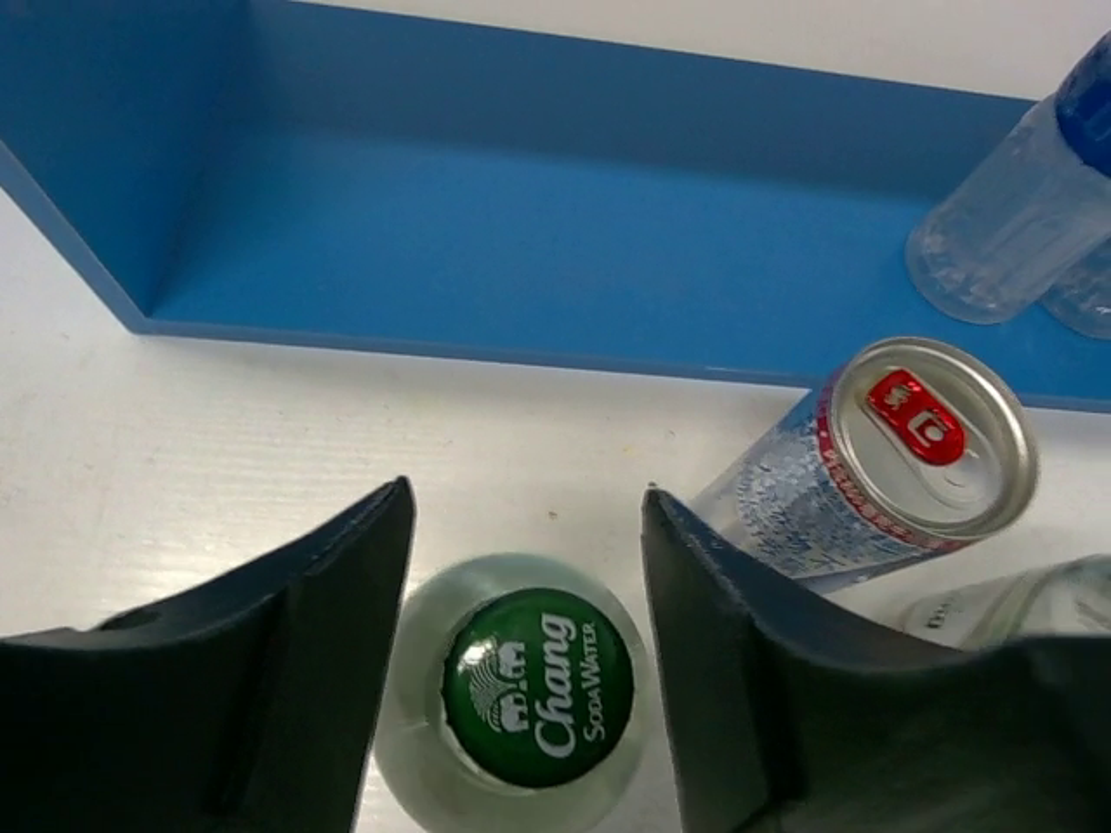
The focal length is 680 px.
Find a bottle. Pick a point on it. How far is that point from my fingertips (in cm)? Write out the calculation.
Where the fingertips would meet: pixel (525, 501), depth ≈ 14.9 cm
Bottle: pixel (1028, 212), depth ≈ 26.8 cm
Ahead = object depth - fingertip depth = 26.8 - 14.9 = 11.9 cm
Right of the fingertips ≈ 19.6 cm
Down from the fingertips ≈ -10.1 cm
Straight-line distance = √(ahead² + right² + down²) = √(11.9² + 19.6² + (-10.1)²) = 25.1 cm
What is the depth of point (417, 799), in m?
0.129
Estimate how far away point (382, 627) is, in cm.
12.7
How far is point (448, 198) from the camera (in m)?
0.317
